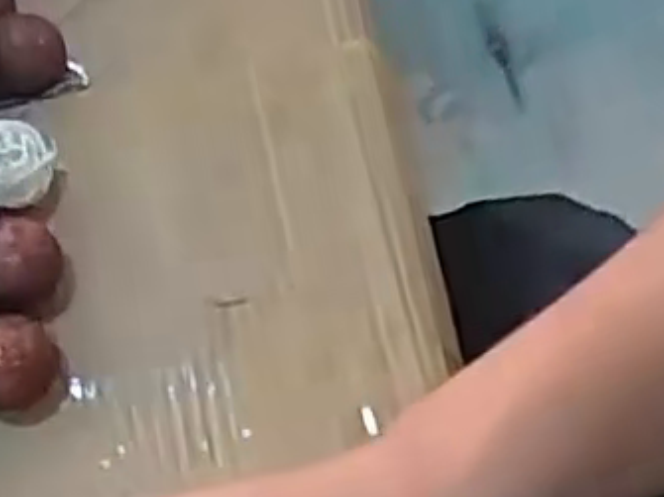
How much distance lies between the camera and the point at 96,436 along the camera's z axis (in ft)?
1.689

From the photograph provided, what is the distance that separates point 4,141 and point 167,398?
0.421 feet

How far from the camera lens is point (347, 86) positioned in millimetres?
604

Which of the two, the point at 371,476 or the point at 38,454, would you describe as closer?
the point at 371,476

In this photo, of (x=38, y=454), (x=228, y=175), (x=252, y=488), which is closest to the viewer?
(x=252, y=488)

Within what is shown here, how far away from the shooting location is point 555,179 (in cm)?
141.1

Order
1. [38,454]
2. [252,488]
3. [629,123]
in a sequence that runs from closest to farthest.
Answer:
[252,488], [38,454], [629,123]

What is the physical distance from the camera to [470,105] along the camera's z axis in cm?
143.6

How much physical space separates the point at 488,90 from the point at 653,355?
1.126 m

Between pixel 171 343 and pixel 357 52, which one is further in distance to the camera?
pixel 357 52

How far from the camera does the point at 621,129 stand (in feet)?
4.653

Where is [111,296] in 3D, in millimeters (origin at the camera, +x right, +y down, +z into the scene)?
(-92, 20, 536)

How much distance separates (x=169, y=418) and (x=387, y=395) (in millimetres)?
91

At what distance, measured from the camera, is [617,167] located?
4.636ft

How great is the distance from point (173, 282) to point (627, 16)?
42.17 inches

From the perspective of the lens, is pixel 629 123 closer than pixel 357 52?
No

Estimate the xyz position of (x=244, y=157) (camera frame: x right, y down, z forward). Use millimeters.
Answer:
(-41, -43, 597)

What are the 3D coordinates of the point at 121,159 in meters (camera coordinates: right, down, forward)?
(-0.095, -0.040, 0.579)

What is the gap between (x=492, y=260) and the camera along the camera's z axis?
24.87 inches

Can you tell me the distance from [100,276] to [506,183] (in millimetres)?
907

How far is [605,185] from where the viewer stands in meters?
1.408

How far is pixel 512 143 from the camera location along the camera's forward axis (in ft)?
4.565

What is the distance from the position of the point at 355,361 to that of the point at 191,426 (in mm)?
73
